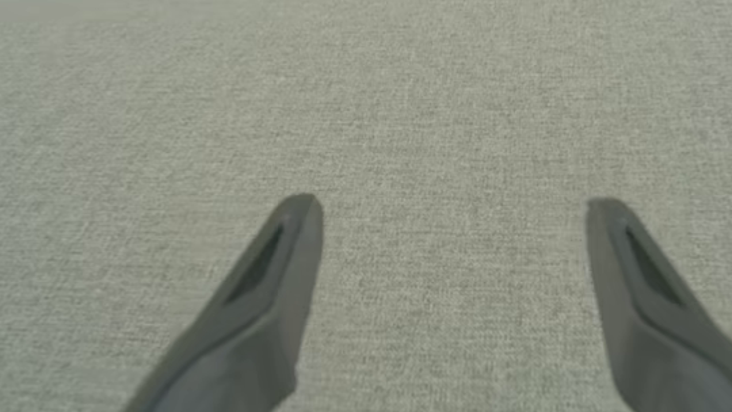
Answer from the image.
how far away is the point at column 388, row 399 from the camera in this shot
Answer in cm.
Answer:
The camera is 16.9 cm from the point at column 388, row 399.
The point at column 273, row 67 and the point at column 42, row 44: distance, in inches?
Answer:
5.6 in
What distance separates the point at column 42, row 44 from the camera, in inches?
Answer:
Roughly 13.8 in from the viewpoint.
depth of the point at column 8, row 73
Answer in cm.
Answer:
The point at column 8, row 73 sits about 33.1 cm away.
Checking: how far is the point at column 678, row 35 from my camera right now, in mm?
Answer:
Depth: 259 mm.
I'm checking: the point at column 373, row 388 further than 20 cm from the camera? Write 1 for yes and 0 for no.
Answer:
0
